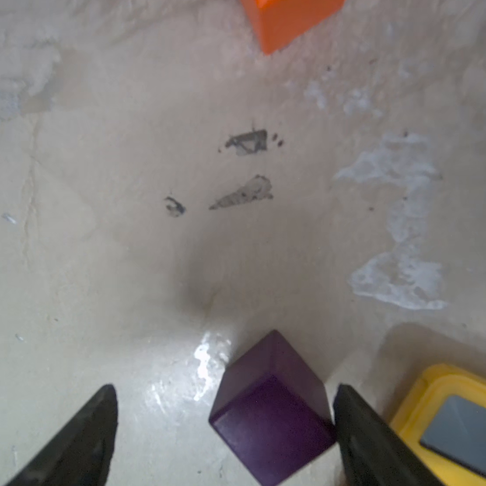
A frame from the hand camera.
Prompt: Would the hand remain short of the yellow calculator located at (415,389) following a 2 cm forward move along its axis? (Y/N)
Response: N

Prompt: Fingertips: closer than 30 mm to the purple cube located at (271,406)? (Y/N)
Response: Y

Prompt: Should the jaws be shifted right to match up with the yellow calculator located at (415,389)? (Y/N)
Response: Y

